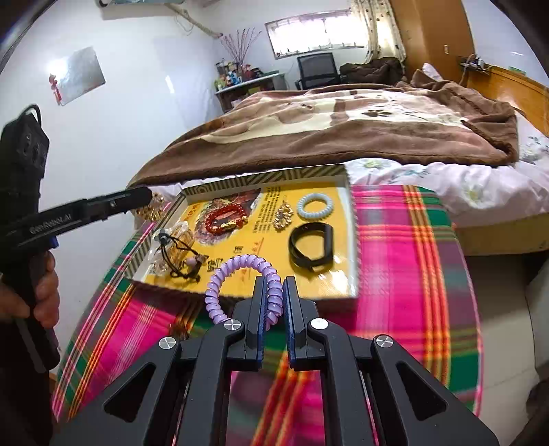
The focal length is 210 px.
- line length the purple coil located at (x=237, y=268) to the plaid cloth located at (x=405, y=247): 197 millimetres
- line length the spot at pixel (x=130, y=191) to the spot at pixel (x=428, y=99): 1536 millimetres
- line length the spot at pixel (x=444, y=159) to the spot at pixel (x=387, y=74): 1879 millimetres
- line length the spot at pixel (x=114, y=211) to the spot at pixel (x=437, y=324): 306 millimetres
